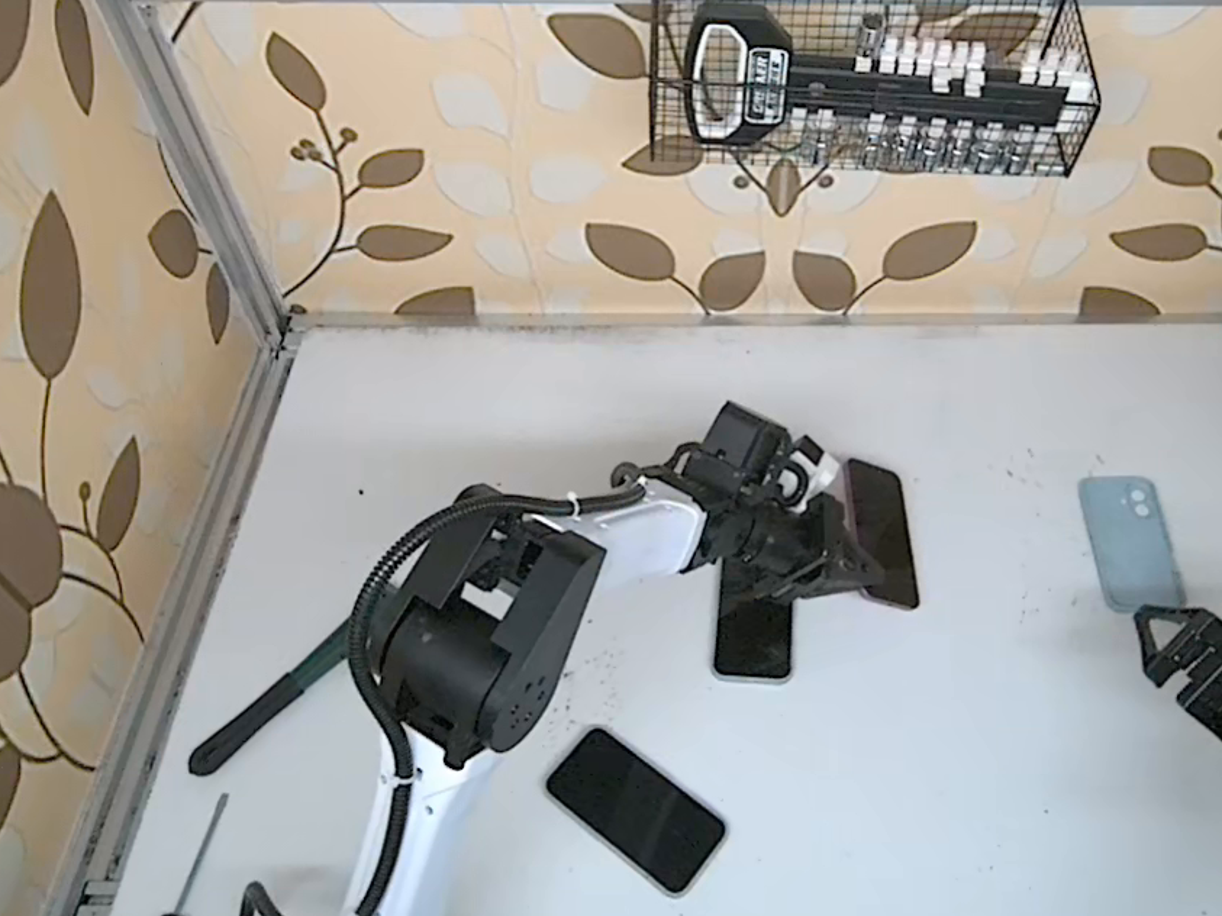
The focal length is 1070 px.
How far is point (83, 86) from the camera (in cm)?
93.6
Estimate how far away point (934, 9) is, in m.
0.937
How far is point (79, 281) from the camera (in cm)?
92.2
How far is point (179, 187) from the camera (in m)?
1.084
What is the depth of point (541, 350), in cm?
121.5
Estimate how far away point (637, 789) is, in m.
0.881
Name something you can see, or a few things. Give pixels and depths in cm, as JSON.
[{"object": "black socket holder tool", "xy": [744, 83], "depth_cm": 85.2}, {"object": "black phone tilted front", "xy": [602, 781], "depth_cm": 88.1}]
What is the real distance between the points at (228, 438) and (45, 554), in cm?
31.7
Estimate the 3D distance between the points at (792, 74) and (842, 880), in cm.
63.8
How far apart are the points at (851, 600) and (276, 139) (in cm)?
73.3
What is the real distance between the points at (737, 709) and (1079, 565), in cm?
36.4
